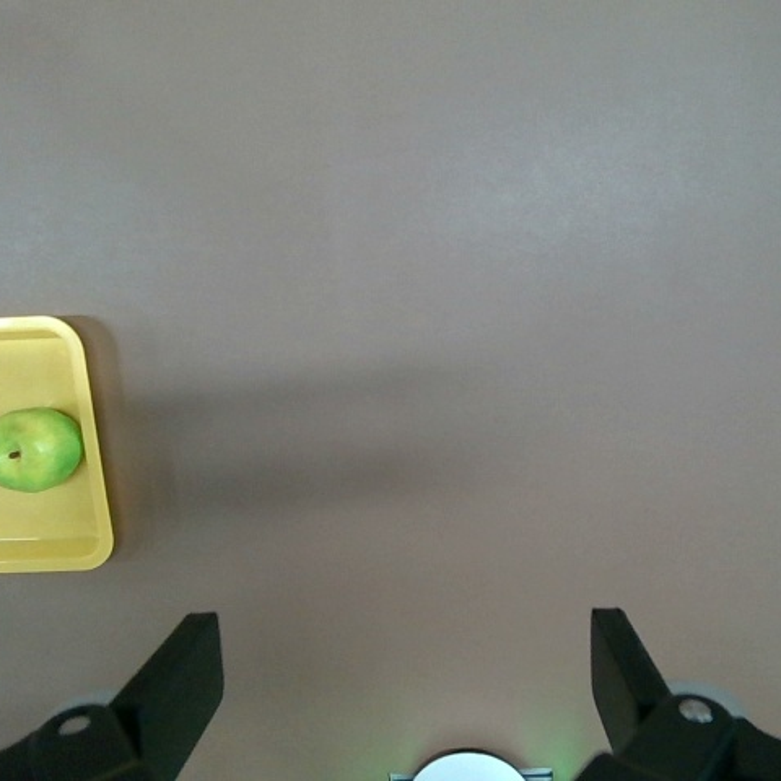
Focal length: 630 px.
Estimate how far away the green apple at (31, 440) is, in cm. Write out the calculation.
Actual span: about 7.9 cm
Opposite edges: (31, 409), (31, 492)
Span in pixels = 492 - 409 = 83 px
Depth = focal length * actual span / span in pixels = 630 * 7.9 / 83 = 60.0 cm
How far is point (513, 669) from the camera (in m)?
0.69
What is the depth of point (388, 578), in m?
0.67
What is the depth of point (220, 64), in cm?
57.4
